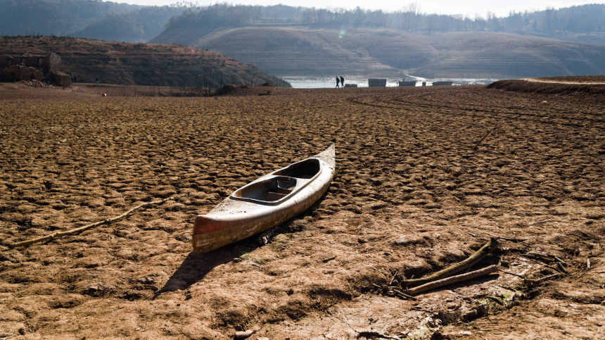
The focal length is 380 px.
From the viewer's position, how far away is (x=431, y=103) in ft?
55.0

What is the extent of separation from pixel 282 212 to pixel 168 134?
21.1 feet

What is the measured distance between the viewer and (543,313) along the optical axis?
8.48ft

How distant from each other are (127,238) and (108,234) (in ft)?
0.84

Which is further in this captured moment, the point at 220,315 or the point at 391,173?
the point at 391,173

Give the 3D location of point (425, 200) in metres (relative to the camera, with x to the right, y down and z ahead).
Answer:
(1.61, 0.41, 4.98)

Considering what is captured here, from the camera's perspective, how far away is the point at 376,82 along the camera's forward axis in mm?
53875

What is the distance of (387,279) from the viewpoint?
126 inches

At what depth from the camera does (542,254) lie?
3453 millimetres

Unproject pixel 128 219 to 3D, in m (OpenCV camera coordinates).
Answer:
(-2.04, 0.58, 4.45)

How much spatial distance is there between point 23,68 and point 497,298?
106 ft

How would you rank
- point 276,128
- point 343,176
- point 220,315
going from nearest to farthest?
point 220,315 < point 343,176 < point 276,128

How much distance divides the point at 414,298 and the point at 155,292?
204cm

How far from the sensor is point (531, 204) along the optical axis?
15.4 ft

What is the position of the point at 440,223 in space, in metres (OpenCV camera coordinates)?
(1.55, 0.60, 4.27)

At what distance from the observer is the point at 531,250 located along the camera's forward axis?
3.53m

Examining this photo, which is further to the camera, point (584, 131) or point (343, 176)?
point (584, 131)

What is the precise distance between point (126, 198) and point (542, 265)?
4789 mm

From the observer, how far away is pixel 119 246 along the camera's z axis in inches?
150

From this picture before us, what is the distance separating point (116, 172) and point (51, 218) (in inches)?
73.2

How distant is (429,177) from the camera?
592 centimetres

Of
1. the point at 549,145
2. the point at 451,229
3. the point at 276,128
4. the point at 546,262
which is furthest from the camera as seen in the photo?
the point at 276,128

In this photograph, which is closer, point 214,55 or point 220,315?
point 220,315
